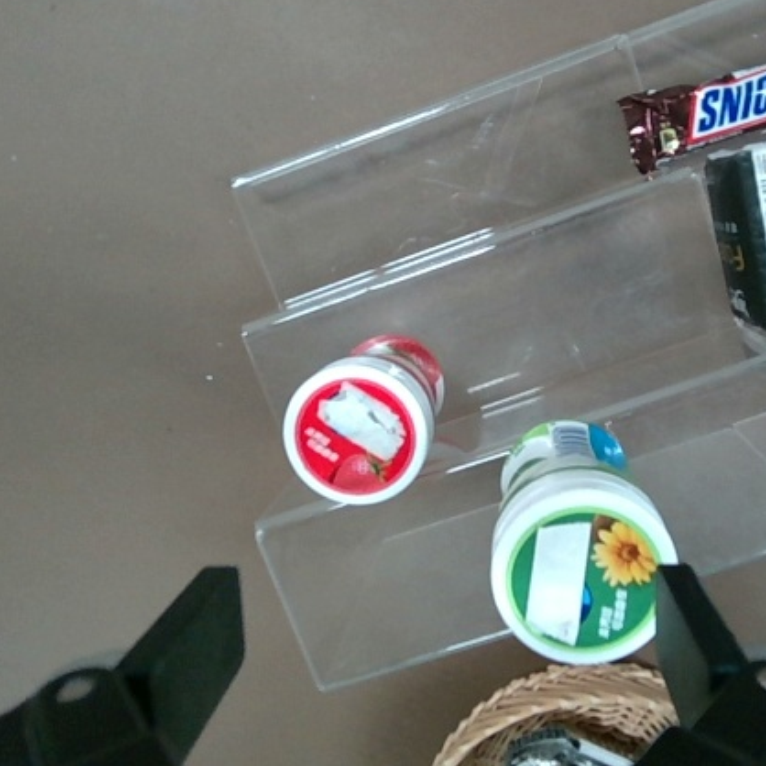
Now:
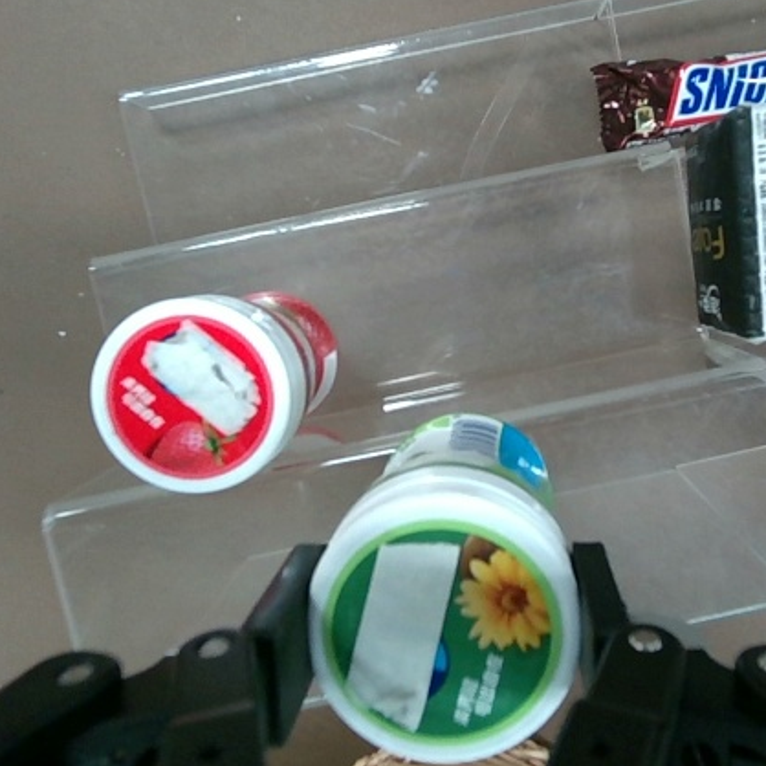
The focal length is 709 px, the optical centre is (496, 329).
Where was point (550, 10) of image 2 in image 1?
[575, 47]
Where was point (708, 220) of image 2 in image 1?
[728, 239]
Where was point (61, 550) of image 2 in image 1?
[271, 553]
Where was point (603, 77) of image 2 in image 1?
[629, 108]
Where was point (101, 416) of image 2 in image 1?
[294, 458]
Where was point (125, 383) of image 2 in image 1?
[307, 432]
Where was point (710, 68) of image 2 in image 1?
[720, 89]
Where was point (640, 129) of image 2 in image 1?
[666, 148]
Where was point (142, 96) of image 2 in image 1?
[248, 181]
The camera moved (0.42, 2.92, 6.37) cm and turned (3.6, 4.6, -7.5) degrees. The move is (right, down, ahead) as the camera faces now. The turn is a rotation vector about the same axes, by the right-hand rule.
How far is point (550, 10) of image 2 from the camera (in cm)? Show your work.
Same point in image 1: (575, 47)
Lens distortion: small
Without the rotation = (575, 47) rotated by (-3.6, -4.6, 7.5) degrees = (549, 108)
Shift in y = 108 − 10 = 98 px
Pixels from centre = 108 − 329 = -221 px
Depth = (focal length × move down − pixels from centre × move ahead) / shift = (709 × 2.92 − (-221) × 6.37) / 98 = (2070.28 − (-1407.77)) / 98 = 3478.05 / 98 = 35.5 cm
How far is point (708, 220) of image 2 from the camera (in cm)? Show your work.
Same point in image 1: (728, 239)
Lens distortion: small
Without the rotation = (728, 239) rotated by (-3.6, -4.6, 7.5) degrees = (672, 312)
Shift in y = 312 − 220 = 92 px
Pixels from centre = 312 − 329 = -17 px
Depth = (focal length × move down − pixels from centre × move ahead) / shift = (709 × 2.92 − (-17) × 6.37) / 92 = (2070.28 − (-108.29)) / 92 = 2178.57 / 92 = 23.7 cm
